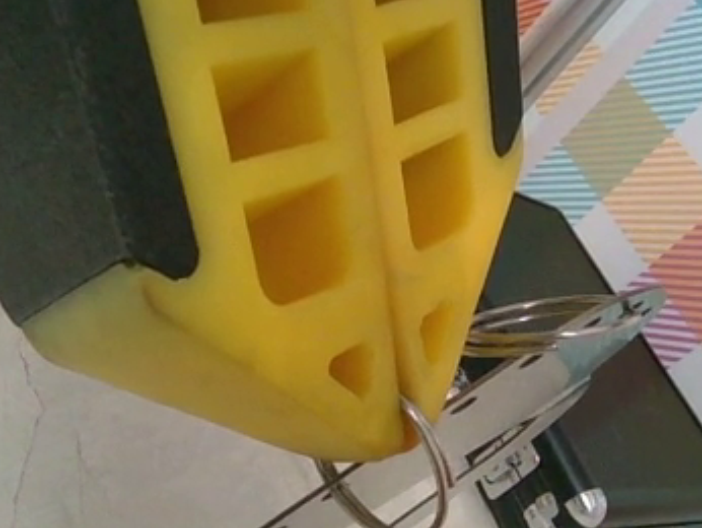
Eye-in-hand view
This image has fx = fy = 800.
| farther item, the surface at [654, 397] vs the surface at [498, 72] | the surface at [654, 397] |
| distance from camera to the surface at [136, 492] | 32 cm |
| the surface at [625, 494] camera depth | 42 cm |
